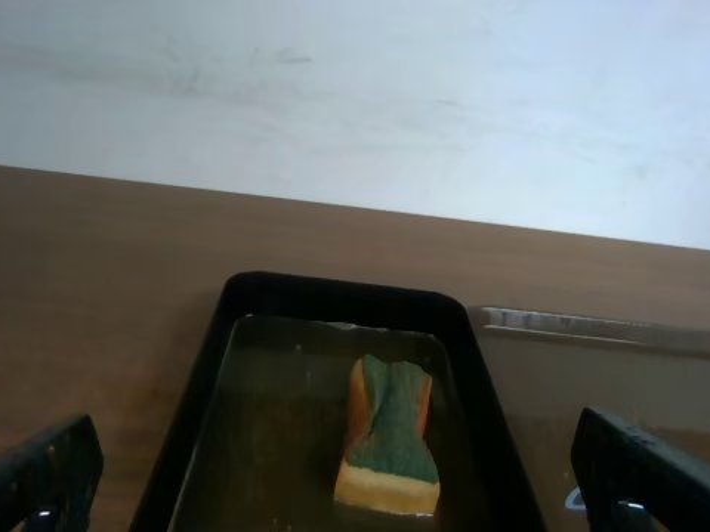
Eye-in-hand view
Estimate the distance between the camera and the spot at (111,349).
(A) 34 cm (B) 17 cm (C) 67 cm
(A)
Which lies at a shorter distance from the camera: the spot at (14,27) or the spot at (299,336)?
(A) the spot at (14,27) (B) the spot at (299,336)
(B)
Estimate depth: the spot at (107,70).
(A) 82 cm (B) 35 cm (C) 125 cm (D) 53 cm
(D)
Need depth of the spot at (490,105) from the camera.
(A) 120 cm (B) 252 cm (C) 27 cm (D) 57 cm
(D)
